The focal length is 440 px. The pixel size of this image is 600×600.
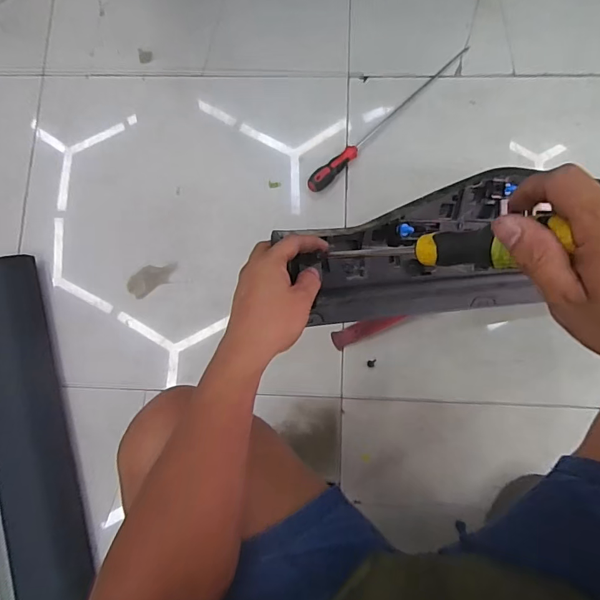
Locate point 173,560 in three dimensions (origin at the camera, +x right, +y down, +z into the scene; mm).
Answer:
(-91, 186, 315)

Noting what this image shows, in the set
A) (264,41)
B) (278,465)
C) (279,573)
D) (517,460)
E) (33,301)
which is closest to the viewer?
(279,573)

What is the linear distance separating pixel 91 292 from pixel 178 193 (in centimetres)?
24.1

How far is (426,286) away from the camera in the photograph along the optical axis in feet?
1.532

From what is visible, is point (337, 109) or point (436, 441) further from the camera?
point (337, 109)

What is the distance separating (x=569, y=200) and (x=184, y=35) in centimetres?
89.4

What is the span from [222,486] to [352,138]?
0.675 m

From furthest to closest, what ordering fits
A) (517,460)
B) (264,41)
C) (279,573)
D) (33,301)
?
(264,41) → (33,301) → (517,460) → (279,573)

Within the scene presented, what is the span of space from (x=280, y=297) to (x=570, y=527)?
34.7 centimetres

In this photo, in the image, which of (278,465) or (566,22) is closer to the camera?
(278,465)

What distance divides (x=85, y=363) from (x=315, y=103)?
643mm

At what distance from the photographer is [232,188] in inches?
32.46

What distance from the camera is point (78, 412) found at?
30.75 inches

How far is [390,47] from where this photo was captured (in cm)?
85.8

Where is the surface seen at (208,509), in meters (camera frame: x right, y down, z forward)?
(-0.069, 0.157, 0.332)

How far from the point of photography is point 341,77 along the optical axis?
0.851 metres

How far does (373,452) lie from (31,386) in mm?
608

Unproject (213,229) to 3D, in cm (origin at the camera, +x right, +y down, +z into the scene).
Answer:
(-16.0, -13.0, 81.7)

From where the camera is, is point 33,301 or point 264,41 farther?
point 264,41

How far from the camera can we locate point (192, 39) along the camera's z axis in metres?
0.881

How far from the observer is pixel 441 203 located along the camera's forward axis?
0.529m

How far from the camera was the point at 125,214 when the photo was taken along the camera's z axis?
32.21 inches

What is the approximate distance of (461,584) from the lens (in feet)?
1.168
